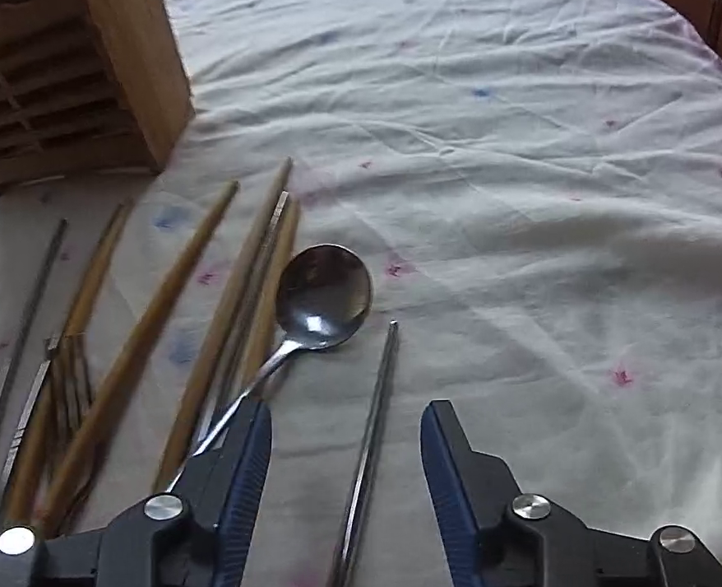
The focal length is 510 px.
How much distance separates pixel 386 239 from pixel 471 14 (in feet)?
0.74

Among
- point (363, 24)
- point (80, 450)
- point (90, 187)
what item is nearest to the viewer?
point (80, 450)

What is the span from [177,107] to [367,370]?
19.1 cm

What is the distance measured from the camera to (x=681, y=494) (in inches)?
4.72

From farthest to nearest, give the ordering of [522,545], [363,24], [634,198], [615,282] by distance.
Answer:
[363,24]
[634,198]
[615,282]
[522,545]

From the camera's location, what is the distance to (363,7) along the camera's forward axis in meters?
0.34

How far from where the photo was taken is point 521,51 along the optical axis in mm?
275

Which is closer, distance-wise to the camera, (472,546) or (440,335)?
(472,546)

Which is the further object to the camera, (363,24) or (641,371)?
(363,24)

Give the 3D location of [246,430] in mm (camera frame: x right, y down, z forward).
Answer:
(-23, 28, 100)

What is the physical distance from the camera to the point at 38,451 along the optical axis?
152mm

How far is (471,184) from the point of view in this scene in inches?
8.21

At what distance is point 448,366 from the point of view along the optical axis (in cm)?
16.0

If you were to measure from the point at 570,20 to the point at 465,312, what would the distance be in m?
0.26

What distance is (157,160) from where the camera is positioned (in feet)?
0.80

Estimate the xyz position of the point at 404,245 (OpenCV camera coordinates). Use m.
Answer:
(0.017, -0.018, 0.193)

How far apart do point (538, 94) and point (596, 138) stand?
0.04m

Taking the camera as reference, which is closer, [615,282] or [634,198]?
[615,282]

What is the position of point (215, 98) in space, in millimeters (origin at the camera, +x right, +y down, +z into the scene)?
(-89, -120, 287)

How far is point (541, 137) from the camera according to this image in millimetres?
223

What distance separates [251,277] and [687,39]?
0.34 m

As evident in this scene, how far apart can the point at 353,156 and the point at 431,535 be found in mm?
168

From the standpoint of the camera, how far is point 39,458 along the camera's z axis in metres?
0.15
